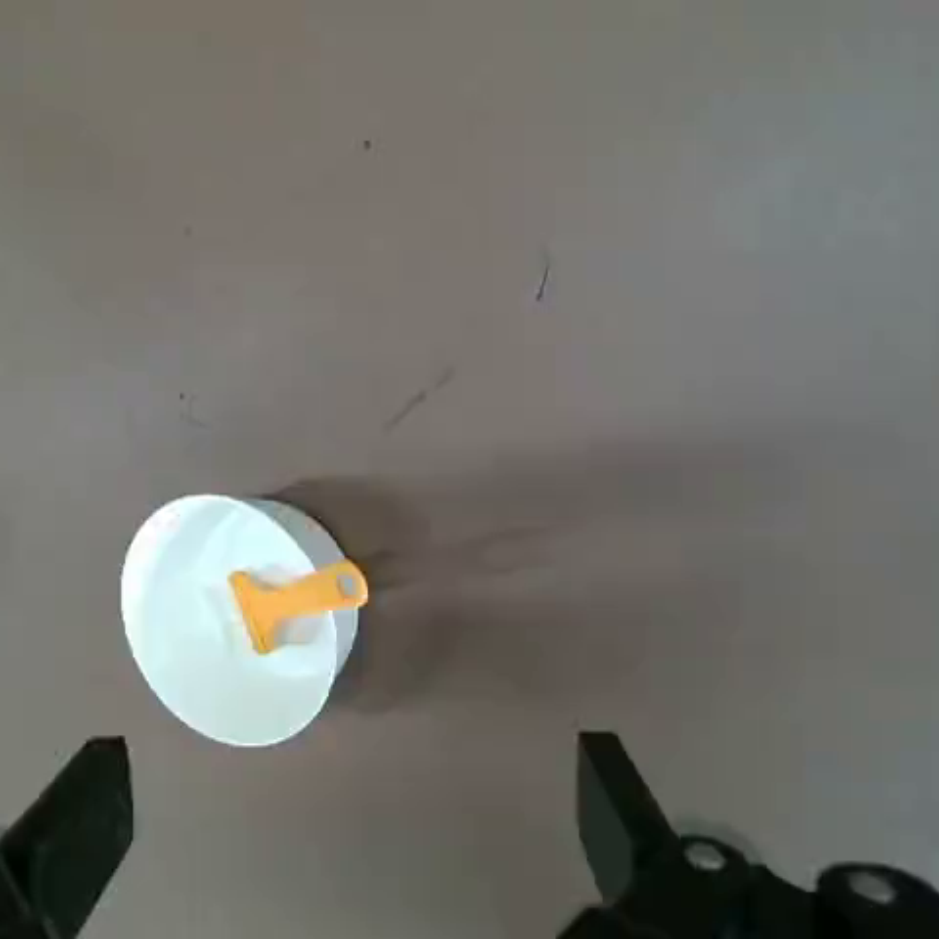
The lateral correction needed for the round cream-white dish at pixel <239, 648> is to the left.
Moving straight along its axis, the tool tip reaches the level of the round cream-white dish at pixel <239, 648> after 23 cm.
